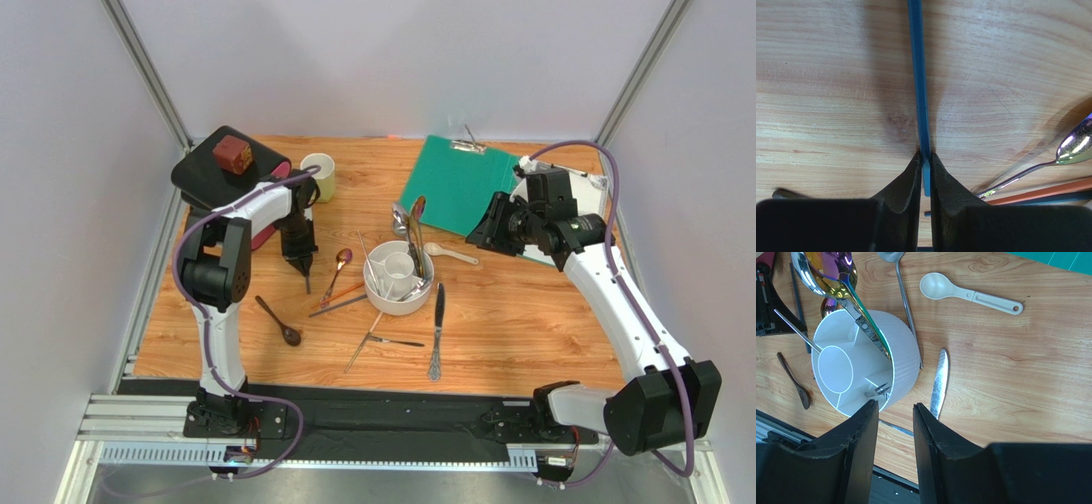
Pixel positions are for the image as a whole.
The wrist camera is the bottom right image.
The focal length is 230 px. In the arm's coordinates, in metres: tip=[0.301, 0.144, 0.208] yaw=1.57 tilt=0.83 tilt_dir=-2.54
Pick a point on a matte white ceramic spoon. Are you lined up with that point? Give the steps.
Matte white ceramic spoon: pixel (969, 294)
Spot straight below the gripper: (971, 361)
Gap right in the picture ≈ -0.005 m
Gap up in the picture ≈ 0.086 m
Picture right, in the arm's axes = (cos(yaw), sin(yaw)) = (cos(1.57), sin(1.57)) = (0.001, 1.000)
Picture up, in the arm's axes = (-sin(yaw), cos(yaw)) = (-1.000, 0.001)
Move = gap right × picture right + gap up × picture up = -0.005 × (0.001, 1.000) + 0.086 × (-1.000, 0.001) = (-0.086, -0.005) m
Goal = tip + move = (0.301, 0.144) + (-0.086, -0.005) = (0.215, 0.139) m
Length of the move = √((-0.086)² + (-0.005)²) = 0.086 m
Lined up (within 0.02 m)? 0.086 ≥ 0.02, so no
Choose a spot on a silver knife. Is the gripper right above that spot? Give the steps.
Silver knife: pixel (939, 383)
Spot straight below the gripper: (971, 361)
Gap right in the picture ≈ -0.044 m
Gap up in the picture ≈ -0.037 m
Picture right, in the arm's axes = (cos(yaw), sin(yaw)) = (cos(1.57), sin(1.57)) = (0.001, 1.000)
Picture up, in the arm's axes = (-sin(yaw), cos(yaw)) = (-1.000, 0.001)
Move = gap right × picture right + gap up × picture up = -0.044 × (0.001, 1.000) + (-0.037) × (-1.000, 0.001) = (0.037, -0.044) m
Goal = tip + move = (0.301, 0.144) + (0.037, -0.044) = (0.338, 0.100) m
Length of the move = √(0.037² + (-0.044)²) = 0.057 m
Lined up (within 0.02 m)? 0.057 ≥ 0.02, so no
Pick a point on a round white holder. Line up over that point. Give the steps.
Round white holder: pixel (903, 364)
Spot straight below the gripper: (971, 361)
Gap right in the picture ≈ -0.066 m
Gap up in the picture ≈ 0.001 m
Picture right, in the arm's axes = (cos(yaw), sin(yaw)) = (cos(1.57), sin(1.57)) = (0.001, 1.000)
Picture up, in the arm's axes = (-sin(yaw), cos(yaw)) = (-1.000, 0.001)
Move = gap right × picture right + gap up × picture up = -0.066 × (0.001, 1.000) + 0.001 × (-1.000, 0.001) = (-0.001, -0.066) m
Goal = tip + move = (0.301, 0.144) + (-0.001, -0.066) = (0.300, 0.078) m
Length of the move = √((-0.001)² + (-0.066)²) = 0.066 m
Lined up before moving (within 0.02 m)? 0.066 ≥ 0.02, so no
